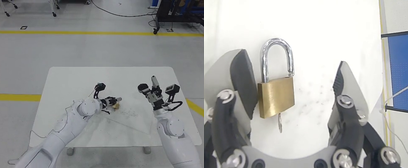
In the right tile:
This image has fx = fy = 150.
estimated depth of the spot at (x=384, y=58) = 270cm
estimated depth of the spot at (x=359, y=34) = 34cm
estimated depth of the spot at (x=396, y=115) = 307cm
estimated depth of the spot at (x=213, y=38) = 11cm
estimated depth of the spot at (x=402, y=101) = 284cm
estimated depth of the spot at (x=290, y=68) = 16cm
